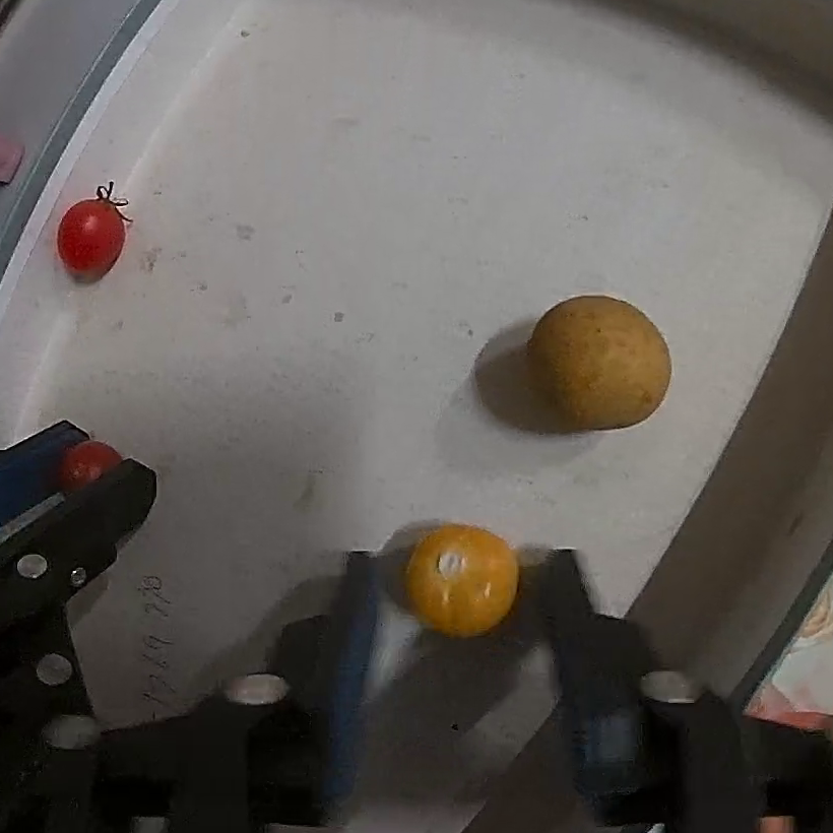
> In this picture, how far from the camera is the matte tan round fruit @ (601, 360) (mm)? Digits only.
106
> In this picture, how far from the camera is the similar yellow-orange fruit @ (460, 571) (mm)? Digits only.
112
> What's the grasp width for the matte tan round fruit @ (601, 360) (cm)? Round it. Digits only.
2
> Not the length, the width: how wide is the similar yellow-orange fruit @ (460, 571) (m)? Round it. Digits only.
0.02
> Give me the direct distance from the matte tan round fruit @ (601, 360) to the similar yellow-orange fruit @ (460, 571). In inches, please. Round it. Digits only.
2
